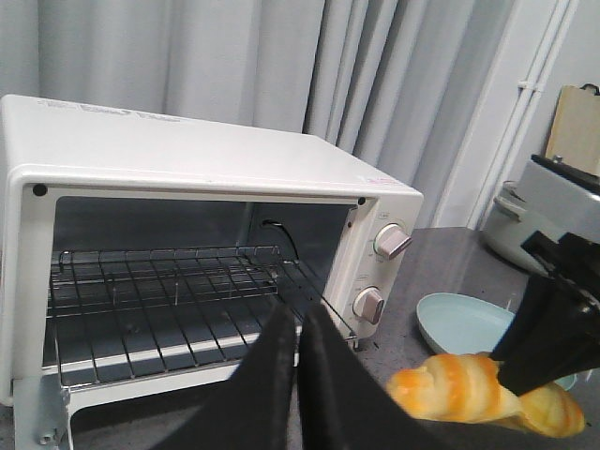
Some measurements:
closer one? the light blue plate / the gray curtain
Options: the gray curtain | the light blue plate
the light blue plate

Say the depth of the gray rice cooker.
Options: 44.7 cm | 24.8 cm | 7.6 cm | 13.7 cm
24.8 cm

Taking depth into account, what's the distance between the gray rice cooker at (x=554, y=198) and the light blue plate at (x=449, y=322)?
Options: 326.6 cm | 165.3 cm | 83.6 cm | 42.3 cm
42.3 cm

